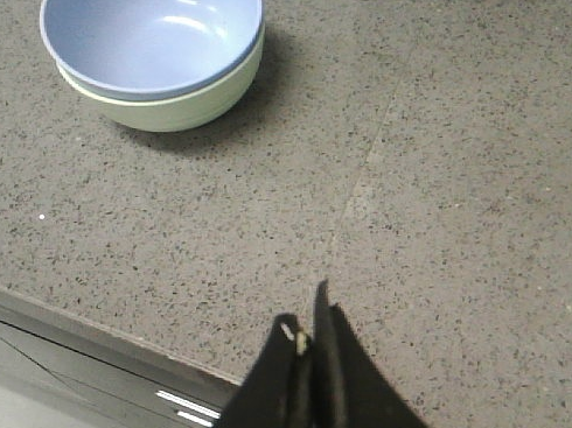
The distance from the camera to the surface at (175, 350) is 30.8 centimetres.
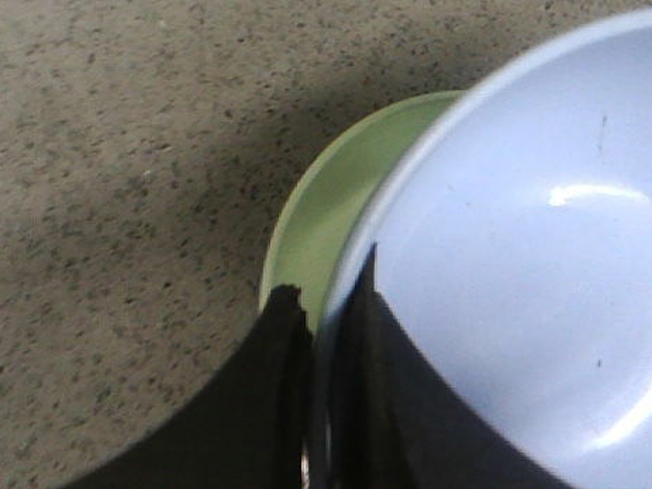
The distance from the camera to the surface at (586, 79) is 13.6 centimetres.
